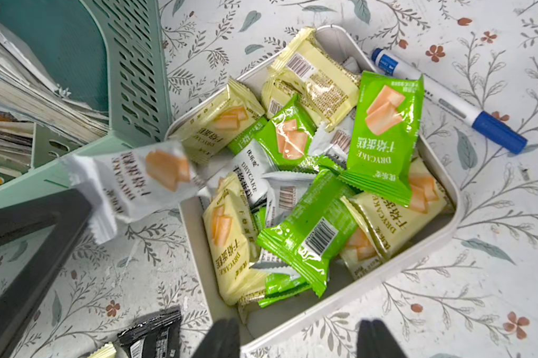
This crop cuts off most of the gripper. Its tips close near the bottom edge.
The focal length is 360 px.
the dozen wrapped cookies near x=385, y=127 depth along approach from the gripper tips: 160 millimetres
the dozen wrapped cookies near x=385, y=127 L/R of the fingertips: Right
